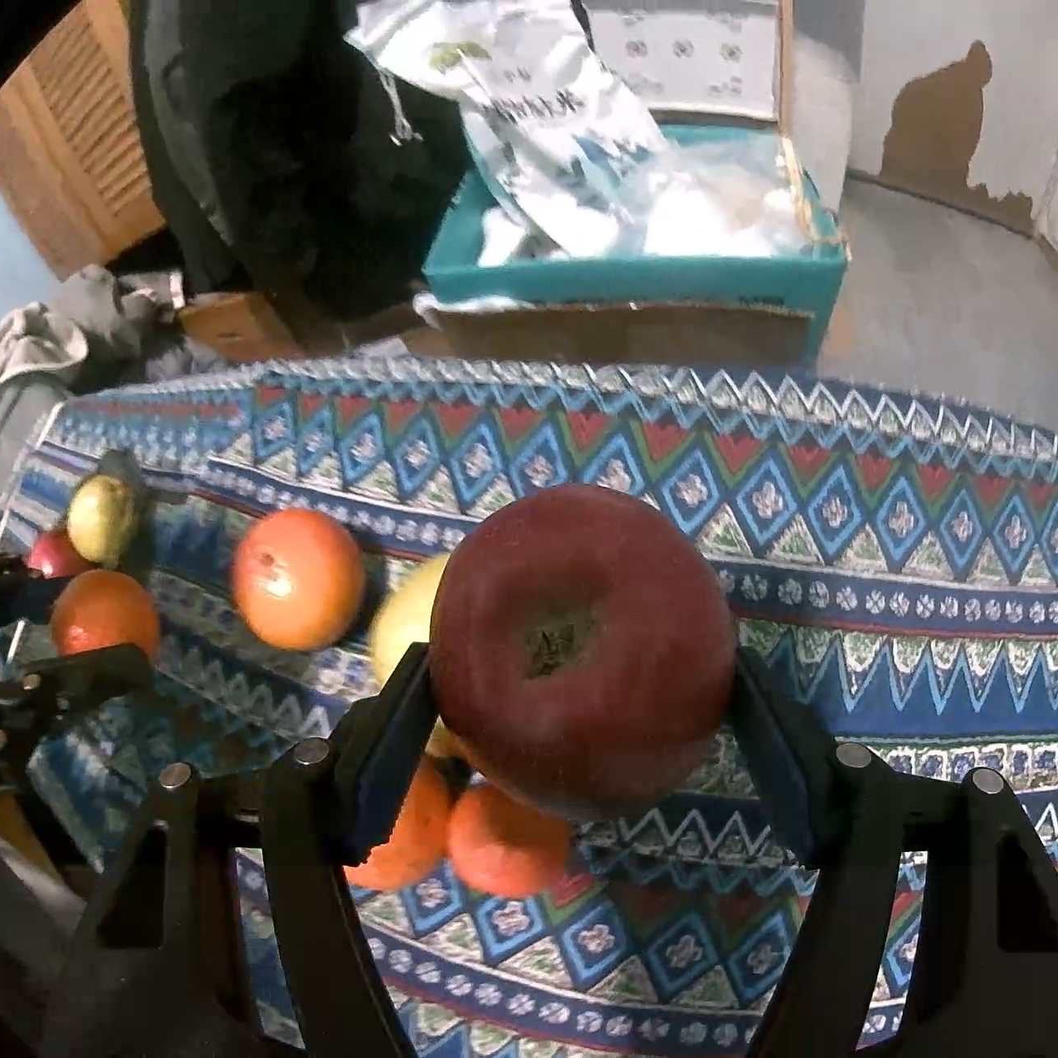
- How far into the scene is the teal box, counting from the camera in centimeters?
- Looks like 34.1 centimeters.
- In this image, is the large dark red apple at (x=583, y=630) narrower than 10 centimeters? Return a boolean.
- true
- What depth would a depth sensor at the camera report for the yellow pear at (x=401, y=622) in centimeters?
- Roughly 17.0 centimeters.
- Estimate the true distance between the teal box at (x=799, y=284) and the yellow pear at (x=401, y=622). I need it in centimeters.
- Somewhere around 37.1 centimeters.
